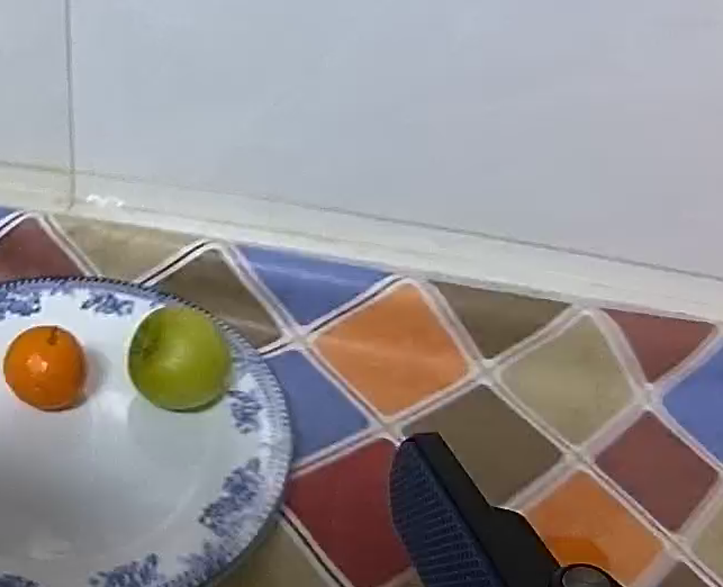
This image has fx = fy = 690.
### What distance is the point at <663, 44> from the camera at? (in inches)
13

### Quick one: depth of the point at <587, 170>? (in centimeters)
38

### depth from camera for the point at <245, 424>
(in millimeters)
321

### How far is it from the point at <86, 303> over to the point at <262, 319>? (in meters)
0.10

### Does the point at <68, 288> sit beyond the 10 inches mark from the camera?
yes

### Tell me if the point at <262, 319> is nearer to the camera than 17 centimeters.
no

